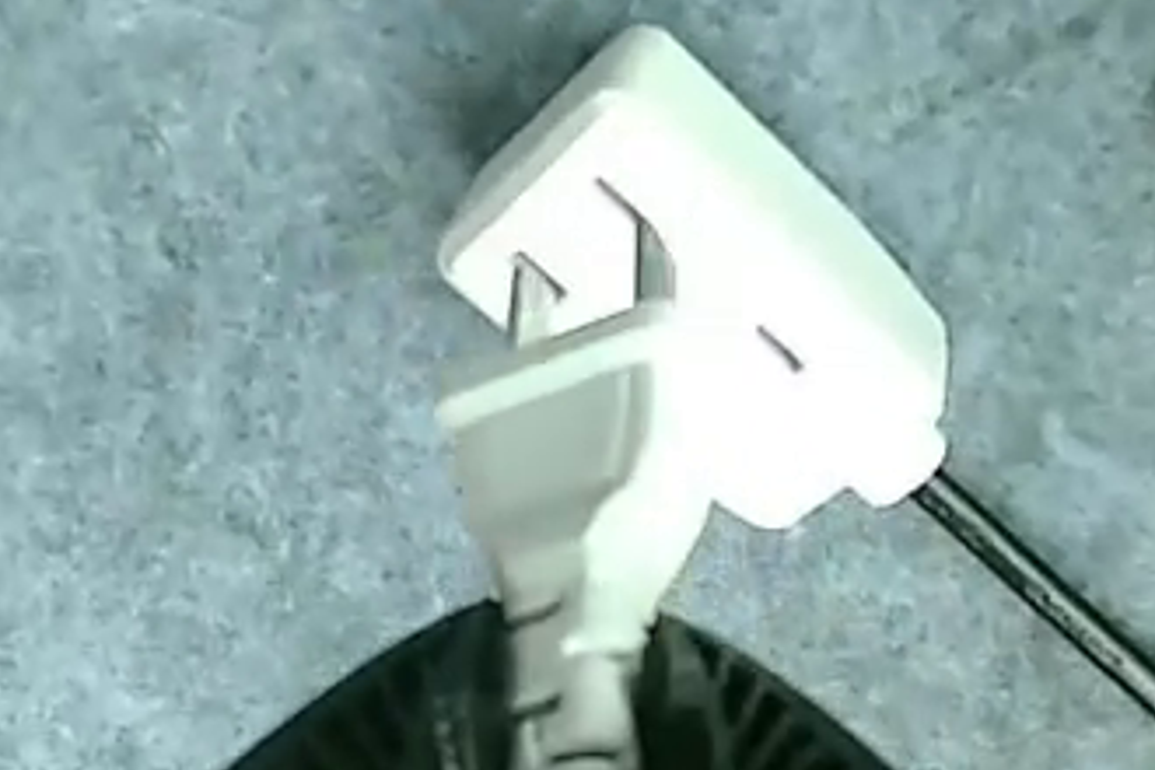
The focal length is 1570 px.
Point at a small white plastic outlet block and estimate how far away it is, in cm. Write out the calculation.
Location: (827, 348)
Endpoints: (528, 126), (902, 499)
Apparent size = √((902 − 528)² + (499 − 126)²) = 528 px
Physical size ≈ 5.6 cm
Depth = focal length × physical size ÷ apparent size = 1570 × 5.6 ÷ 528 = 16.7 cm
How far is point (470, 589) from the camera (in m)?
0.200
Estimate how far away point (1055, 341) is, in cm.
17.2
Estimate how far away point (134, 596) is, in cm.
21.0
